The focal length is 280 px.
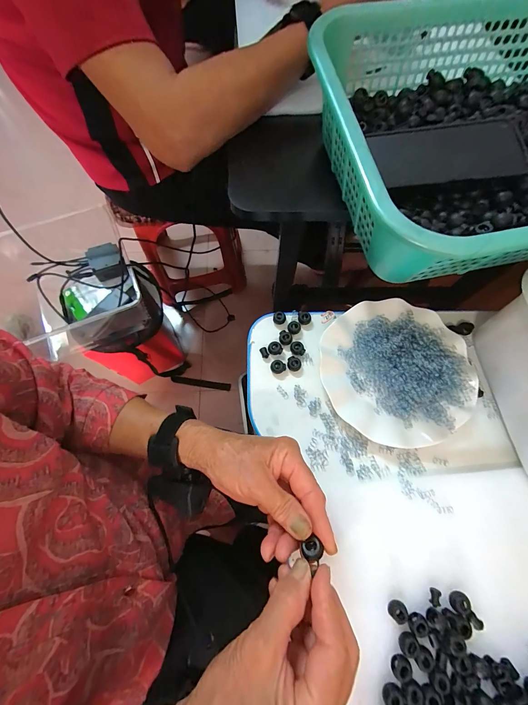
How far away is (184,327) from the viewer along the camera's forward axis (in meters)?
1.14

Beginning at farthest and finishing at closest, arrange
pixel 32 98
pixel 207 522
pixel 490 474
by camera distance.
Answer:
pixel 32 98 > pixel 207 522 > pixel 490 474

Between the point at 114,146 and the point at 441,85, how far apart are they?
1.823 feet

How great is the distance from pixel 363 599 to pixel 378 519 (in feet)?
0.24

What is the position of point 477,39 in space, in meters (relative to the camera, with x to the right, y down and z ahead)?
(0.240, -0.352, 0.320)

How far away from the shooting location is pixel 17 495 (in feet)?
0.72

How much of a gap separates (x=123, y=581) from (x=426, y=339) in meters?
0.43

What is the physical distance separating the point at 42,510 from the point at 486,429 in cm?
46.8

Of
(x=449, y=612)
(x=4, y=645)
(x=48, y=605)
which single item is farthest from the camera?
(x=449, y=612)

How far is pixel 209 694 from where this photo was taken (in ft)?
0.57

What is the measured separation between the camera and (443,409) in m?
0.34

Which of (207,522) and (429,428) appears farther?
(207,522)

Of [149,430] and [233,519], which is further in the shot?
[233,519]

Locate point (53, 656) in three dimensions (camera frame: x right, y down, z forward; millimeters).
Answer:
(-164, 236, 222)

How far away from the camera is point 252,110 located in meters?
0.35

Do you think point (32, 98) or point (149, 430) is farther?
point (32, 98)

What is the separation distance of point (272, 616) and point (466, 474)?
266 millimetres

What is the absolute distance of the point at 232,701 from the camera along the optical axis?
16.6 cm

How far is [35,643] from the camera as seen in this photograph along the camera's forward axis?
21.3cm

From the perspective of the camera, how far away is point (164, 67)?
0.31 metres

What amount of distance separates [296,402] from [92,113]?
23.62 inches

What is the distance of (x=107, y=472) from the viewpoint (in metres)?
0.34

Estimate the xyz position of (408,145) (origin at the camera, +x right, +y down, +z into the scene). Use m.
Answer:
(0.153, -0.219, 0.301)
